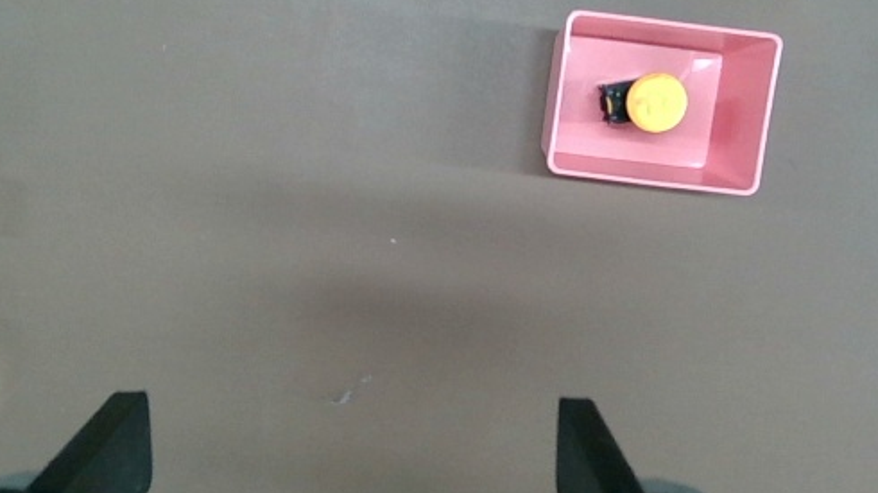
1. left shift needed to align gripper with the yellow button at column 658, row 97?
No.
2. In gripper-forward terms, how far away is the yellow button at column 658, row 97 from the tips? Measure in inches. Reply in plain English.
The forward offset of the yellow button at column 658, row 97 from the gripper's fingertips along the tool axis is 11.3in.
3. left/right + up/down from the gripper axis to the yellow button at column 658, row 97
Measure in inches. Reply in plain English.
The alignment correction needed for the yellow button at column 658, row 97 in the gripper's own frame is 6.9in right and 2.7in up.
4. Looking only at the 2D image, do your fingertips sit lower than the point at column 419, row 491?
No.
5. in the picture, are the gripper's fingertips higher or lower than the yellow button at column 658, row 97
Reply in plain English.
In the picture, the gripper's fingertips appear lower than the yellow button at column 658, row 97.
